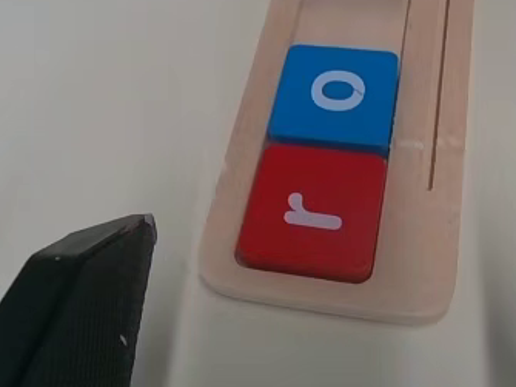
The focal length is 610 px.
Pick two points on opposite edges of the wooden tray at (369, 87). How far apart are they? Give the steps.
Physical span ~ 5.4 cm
Endpoints: (248, 78), (467, 95)
Span in pixels = sqrt((467 - 248)**2 + (95 - 78)**2) = 220 px
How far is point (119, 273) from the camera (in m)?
0.087
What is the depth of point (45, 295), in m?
0.070
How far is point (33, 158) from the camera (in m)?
0.155
